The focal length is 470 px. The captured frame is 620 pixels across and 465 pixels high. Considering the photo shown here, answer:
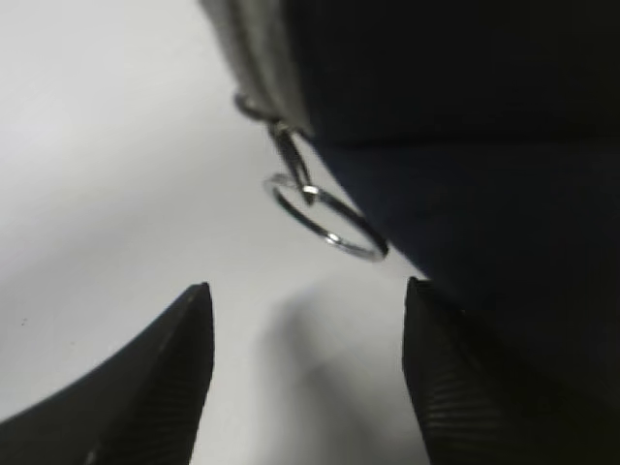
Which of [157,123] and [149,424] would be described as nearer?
[149,424]

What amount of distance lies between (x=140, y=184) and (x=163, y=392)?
13.8 cm

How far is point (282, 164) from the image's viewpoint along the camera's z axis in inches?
7.71

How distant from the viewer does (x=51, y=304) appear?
0.188m

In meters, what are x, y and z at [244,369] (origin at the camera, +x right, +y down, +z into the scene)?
(-0.024, 0.054, 0.166)

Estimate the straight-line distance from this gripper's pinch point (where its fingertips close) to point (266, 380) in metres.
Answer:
0.054

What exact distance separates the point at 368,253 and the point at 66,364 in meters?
0.120

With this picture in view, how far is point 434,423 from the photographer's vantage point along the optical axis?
0.319 ft

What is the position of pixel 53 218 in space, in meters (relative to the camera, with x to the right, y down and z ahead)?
(-0.110, 0.002, 0.204)

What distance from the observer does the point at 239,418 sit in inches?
6.28

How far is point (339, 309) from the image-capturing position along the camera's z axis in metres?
0.168

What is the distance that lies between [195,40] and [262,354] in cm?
15.6

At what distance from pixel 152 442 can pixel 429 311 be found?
57mm

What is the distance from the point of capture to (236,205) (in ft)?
0.630

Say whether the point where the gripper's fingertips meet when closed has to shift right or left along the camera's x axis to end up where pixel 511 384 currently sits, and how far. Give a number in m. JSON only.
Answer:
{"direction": "right", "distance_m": 0.032}

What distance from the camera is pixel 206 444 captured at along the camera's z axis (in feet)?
0.519

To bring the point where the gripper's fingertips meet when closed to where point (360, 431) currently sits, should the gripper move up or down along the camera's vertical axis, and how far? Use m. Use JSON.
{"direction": "down", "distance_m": 0.043}

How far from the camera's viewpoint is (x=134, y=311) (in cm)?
18.2

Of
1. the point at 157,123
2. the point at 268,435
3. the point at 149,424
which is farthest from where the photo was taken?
the point at 157,123

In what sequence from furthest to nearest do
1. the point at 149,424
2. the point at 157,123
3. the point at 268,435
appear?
the point at 157,123 > the point at 268,435 > the point at 149,424

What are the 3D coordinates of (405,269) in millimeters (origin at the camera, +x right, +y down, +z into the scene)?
(33, 20, 170)

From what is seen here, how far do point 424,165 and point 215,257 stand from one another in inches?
4.92

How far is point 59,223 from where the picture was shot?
0.202 metres

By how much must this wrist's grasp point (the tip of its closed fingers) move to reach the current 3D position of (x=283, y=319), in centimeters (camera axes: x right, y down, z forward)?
(-0.9, 1.2, 5.0)

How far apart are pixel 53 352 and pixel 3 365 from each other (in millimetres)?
20

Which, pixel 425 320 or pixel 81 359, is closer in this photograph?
pixel 425 320
